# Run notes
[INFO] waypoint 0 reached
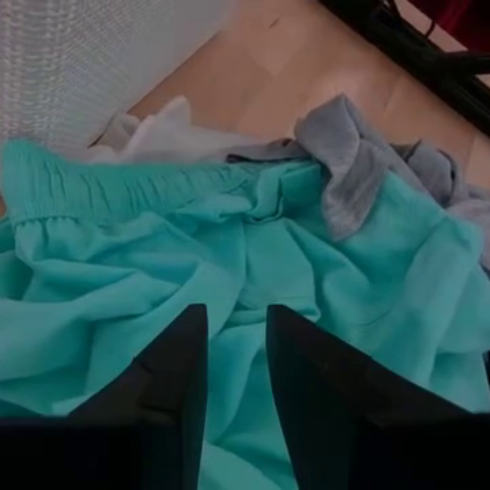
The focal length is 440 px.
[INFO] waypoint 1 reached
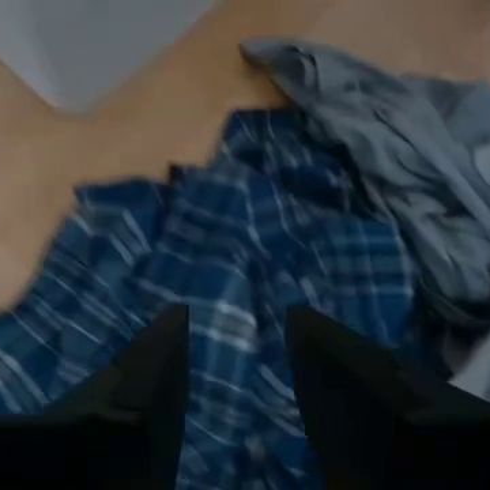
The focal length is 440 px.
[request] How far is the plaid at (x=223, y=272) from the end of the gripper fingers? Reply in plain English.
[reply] The gap is 6.8 inches.
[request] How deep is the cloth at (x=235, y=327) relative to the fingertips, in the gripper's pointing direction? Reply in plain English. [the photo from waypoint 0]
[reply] Estimated 3.7 inches.
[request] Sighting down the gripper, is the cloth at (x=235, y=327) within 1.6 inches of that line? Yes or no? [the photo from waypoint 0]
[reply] No.
